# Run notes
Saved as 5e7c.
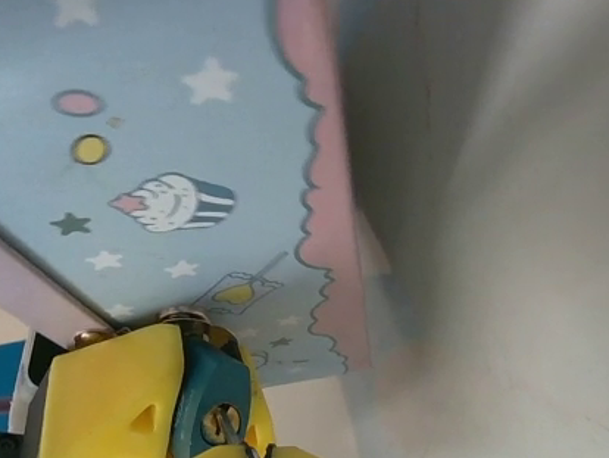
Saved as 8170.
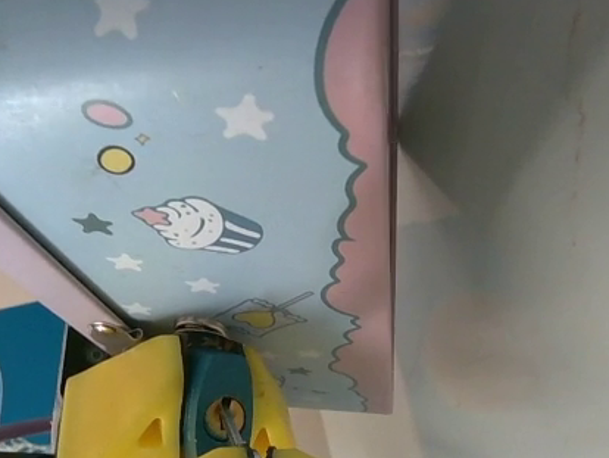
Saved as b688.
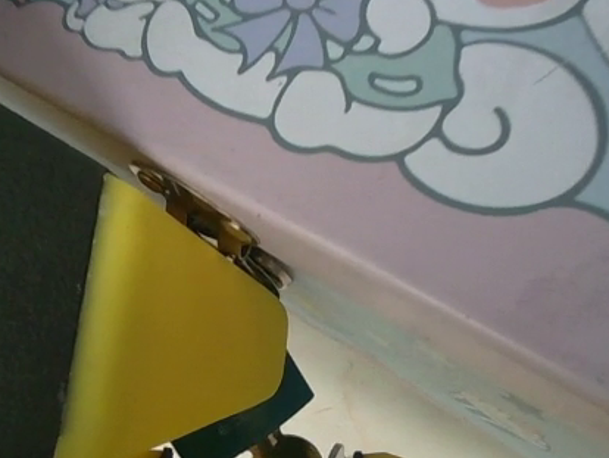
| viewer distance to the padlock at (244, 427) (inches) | 3.6 |
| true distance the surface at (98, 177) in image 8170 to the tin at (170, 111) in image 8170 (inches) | 0.7 |
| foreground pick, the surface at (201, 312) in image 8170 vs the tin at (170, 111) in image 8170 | tin at (170, 111) in image 8170 |
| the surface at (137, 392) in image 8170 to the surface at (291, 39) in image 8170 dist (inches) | 3.3 |
